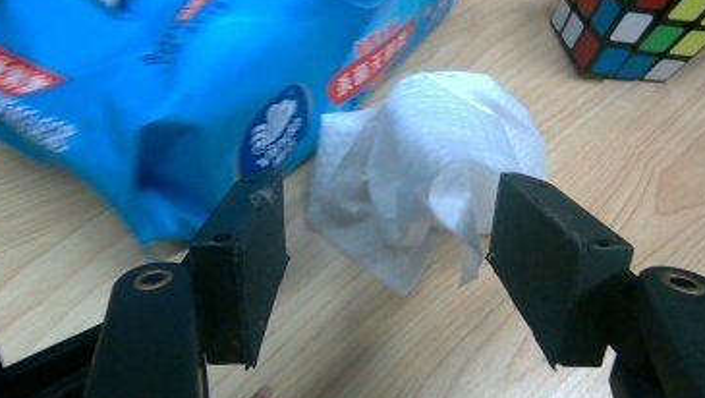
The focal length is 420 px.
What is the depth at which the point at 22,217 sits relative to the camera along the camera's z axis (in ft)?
0.477

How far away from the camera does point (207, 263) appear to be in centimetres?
7.1

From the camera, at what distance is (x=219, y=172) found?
11.7 cm

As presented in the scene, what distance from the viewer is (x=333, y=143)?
0.146 meters

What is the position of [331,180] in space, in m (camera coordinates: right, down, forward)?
(-0.007, -0.006, 0.146)

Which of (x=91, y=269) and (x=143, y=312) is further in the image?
(x=91, y=269)

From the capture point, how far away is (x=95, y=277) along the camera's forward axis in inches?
5.42

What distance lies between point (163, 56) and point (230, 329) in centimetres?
6.9

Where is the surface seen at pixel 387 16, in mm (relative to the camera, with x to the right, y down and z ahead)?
(13, -70, 158)

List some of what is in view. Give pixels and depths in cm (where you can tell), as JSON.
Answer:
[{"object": "crumpled white wipe", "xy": [435, 151]}, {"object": "blue wet-wipe pack", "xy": [136, 74], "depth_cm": 10.1}]

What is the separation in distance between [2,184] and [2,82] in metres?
0.058

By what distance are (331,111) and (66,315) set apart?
110mm

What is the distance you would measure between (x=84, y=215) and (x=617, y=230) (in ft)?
0.679

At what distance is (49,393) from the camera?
6.2 cm

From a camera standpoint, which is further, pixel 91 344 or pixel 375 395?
pixel 375 395

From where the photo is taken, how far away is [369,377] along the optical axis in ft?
0.430

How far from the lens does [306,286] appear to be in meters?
0.145

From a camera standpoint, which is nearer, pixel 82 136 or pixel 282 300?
pixel 82 136
